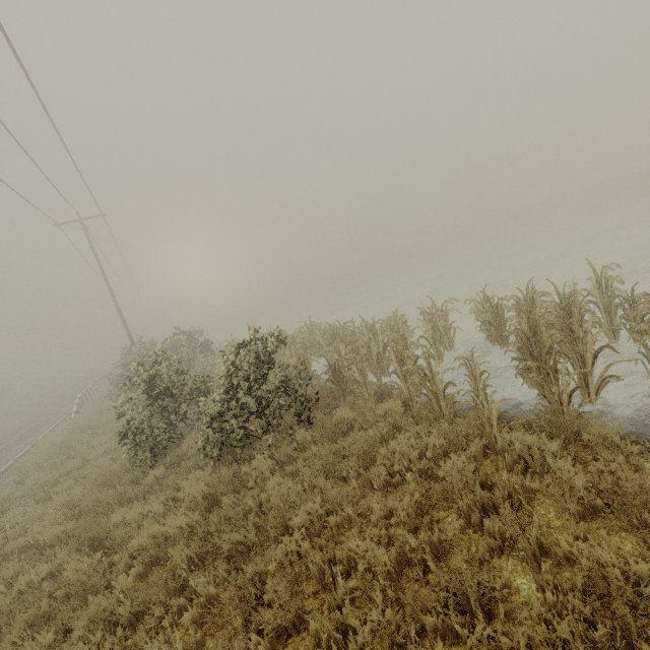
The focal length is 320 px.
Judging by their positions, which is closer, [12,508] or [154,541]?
[154,541]

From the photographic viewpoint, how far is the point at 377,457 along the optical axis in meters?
5.52

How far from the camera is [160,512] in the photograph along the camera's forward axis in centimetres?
633

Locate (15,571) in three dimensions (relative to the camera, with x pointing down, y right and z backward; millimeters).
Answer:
(4730, -5940, -6242)

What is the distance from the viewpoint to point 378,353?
955cm

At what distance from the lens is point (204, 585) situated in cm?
423

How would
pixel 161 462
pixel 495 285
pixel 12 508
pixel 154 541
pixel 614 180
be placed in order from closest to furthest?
pixel 154 541
pixel 161 462
pixel 12 508
pixel 495 285
pixel 614 180

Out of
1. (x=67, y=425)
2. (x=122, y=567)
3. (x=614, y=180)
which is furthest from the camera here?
(x=614, y=180)

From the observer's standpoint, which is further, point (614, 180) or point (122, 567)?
point (614, 180)

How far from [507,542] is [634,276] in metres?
12.3

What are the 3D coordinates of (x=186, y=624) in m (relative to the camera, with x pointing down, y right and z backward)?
(3.87, -1.79, -4.21)

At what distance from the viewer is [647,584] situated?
2838mm

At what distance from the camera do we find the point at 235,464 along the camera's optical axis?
651 centimetres

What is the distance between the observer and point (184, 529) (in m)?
5.35

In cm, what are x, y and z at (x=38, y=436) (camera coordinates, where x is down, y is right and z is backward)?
(688, -1774, -2009)

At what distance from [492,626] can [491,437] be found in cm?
267

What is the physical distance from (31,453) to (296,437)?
57.4ft

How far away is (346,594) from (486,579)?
1.54m

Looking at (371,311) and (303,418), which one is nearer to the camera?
(303,418)

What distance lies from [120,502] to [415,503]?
6926 mm

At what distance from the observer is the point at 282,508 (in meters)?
4.84

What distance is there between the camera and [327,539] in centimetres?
456

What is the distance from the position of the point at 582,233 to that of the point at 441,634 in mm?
28561
